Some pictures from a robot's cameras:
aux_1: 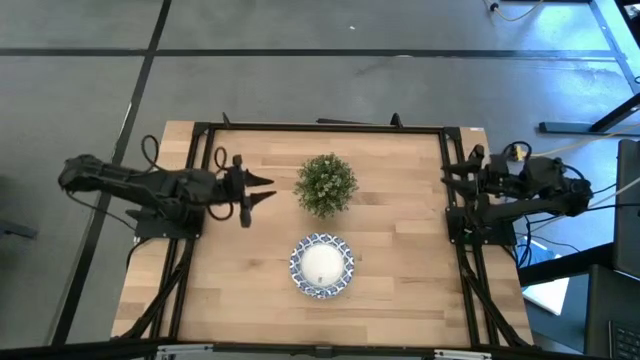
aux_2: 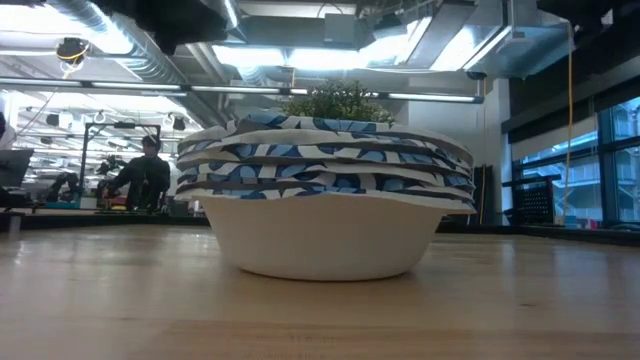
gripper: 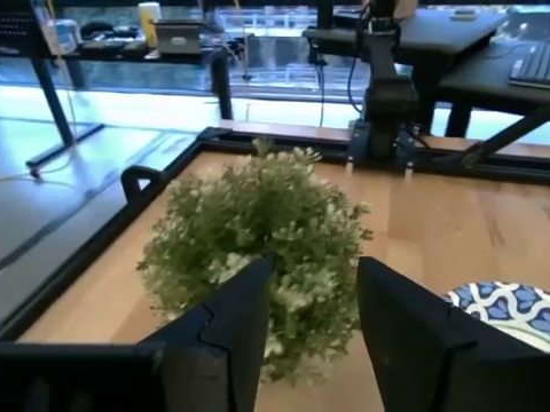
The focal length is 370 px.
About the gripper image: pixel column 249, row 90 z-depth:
3.11 metres
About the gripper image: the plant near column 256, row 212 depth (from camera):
0.24 metres
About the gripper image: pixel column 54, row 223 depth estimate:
1.93 metres
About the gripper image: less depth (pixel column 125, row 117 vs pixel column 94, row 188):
Pixel column 94, row 188
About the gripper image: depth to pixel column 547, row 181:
0.60 metres
